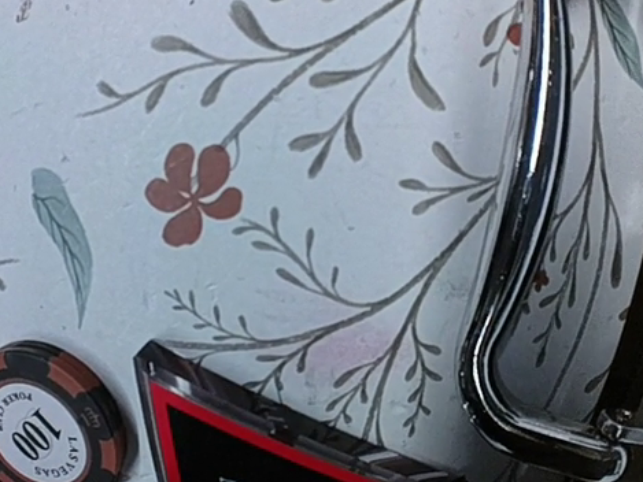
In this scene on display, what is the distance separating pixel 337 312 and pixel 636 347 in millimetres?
64

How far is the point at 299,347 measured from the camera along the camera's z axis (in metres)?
0.086

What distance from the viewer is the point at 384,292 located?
85mm

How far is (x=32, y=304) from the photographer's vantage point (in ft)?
0.273

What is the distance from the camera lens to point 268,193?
0.270 ft

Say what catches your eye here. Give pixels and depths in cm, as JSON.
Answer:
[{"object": "silver handle", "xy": [521, 288], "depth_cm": 7.6}]

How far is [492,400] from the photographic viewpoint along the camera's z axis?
7.5 centimetres

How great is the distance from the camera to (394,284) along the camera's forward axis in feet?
0.279

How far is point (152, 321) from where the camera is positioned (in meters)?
0.084

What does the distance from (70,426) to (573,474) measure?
0.318ft

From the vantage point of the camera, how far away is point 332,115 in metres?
0.081

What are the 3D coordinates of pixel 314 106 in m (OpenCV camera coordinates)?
(-0.001, -0.024, 0.081)

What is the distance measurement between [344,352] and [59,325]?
0.190ft

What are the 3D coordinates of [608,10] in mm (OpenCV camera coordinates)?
(62, -50, 80)

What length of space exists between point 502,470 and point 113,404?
0.086m
